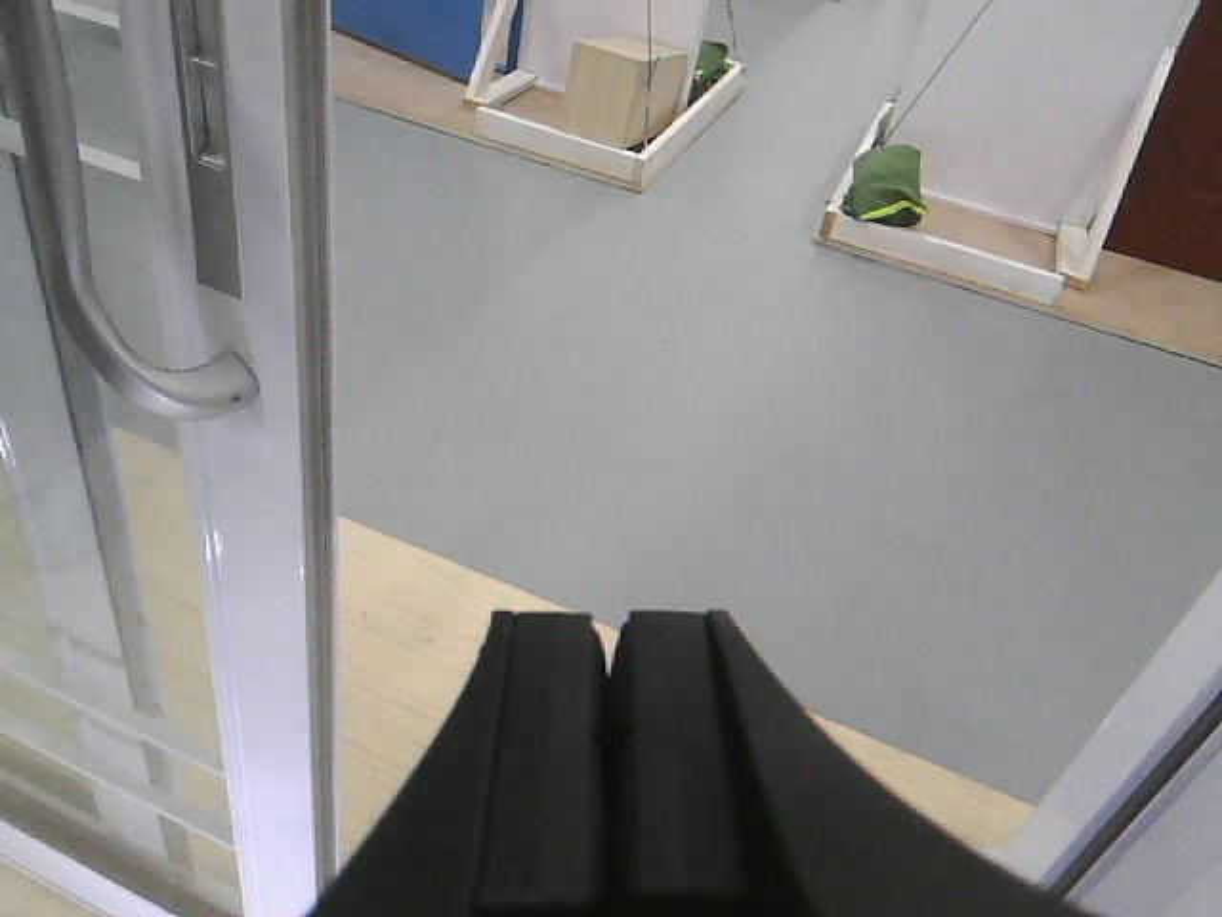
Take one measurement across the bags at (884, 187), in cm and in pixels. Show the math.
Physical size ≈ 19.3 cm
Opposite edges: (850, 187), (921, 187)
Size in pixels = 921 − 850 = 71 px
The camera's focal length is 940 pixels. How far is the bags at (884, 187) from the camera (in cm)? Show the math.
Distance from the camera = focal length × physical size ÷ size in pixels = 940 × 19.3 ÷ 71 = 255.5 cm
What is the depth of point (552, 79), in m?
3.201
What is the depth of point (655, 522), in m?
1.593
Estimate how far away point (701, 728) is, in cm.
9.3
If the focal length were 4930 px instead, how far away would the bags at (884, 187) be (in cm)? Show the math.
Distance from the camera = focal length × physical size ÷ size in pixels = 4930 × 19.3 ÷ 71 = 1340.1 cm
